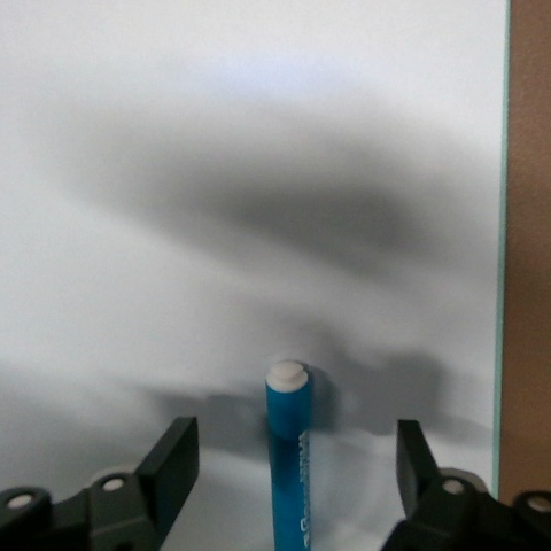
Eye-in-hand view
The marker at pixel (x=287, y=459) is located 0.009 m from the end effector's fingertips.
